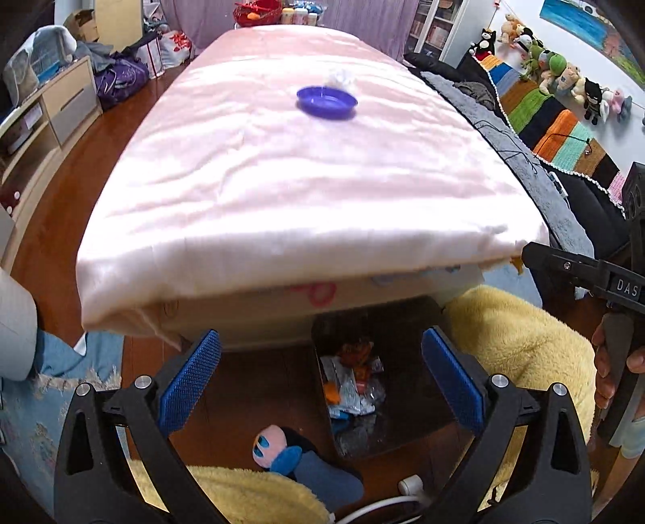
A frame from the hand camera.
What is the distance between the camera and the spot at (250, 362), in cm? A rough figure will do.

47 cm

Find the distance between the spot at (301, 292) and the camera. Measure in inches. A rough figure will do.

12 in

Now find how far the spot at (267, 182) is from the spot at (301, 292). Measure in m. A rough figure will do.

0.16 m

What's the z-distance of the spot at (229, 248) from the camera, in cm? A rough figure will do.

15 cm

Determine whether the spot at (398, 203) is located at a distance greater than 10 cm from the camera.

yes

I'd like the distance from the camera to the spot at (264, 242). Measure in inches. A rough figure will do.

6 in

